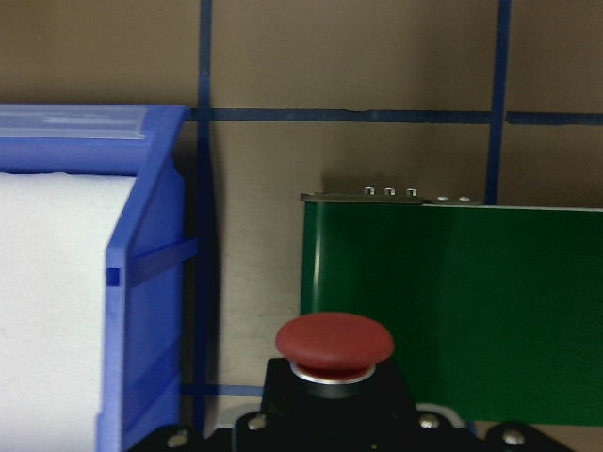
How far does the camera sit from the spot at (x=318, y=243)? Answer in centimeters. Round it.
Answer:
Approximately 30cm.
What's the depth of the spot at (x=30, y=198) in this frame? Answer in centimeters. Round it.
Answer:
Around 35cm.
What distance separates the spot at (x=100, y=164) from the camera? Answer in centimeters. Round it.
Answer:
It's 33cm away.
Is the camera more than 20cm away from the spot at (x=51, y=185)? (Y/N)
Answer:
Y
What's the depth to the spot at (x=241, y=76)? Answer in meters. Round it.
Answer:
Estimated at 0.36m.
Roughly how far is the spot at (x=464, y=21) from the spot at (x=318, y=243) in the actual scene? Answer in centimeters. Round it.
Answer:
22cm or so.
